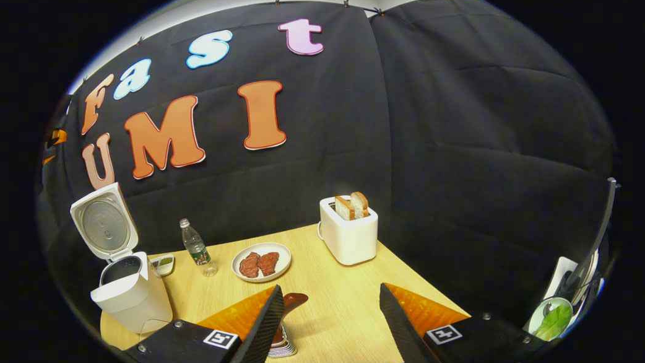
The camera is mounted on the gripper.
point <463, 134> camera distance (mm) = 526
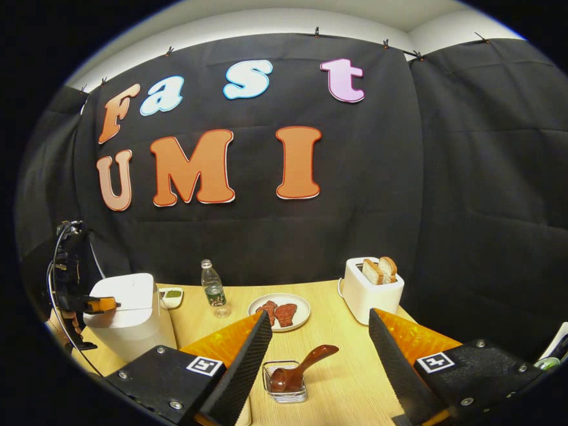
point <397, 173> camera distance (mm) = 719
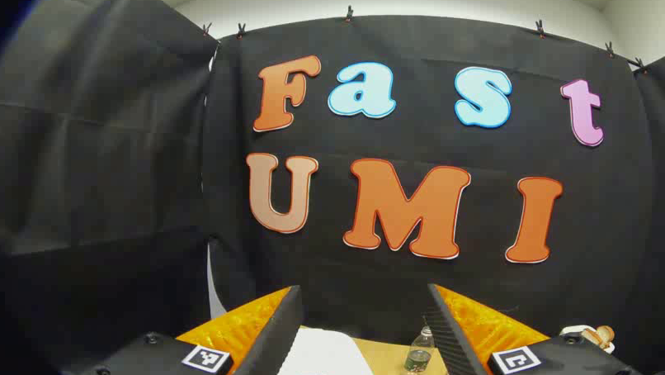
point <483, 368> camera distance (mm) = 58
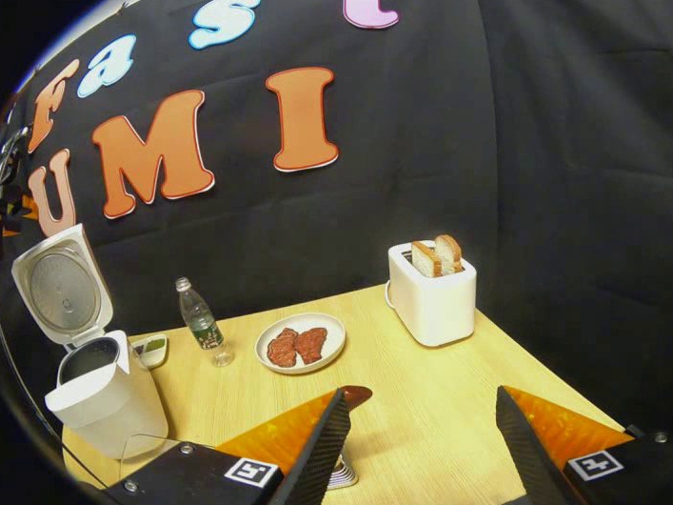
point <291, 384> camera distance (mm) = 501
